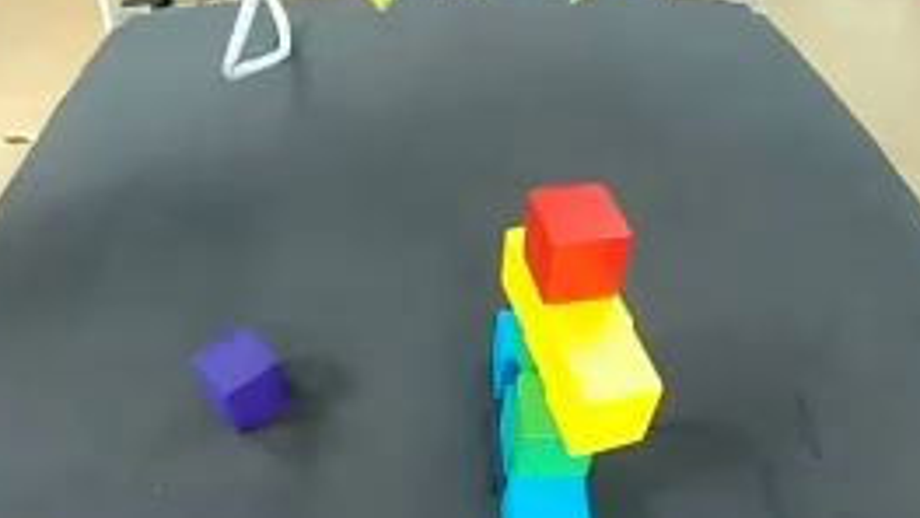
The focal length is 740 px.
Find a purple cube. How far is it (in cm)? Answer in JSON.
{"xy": [243, 376], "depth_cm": 32.9}
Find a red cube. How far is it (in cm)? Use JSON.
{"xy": [578, 229], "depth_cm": 24.7}
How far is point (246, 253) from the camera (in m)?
0.43
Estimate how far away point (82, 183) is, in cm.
50.3
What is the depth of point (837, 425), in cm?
31.1
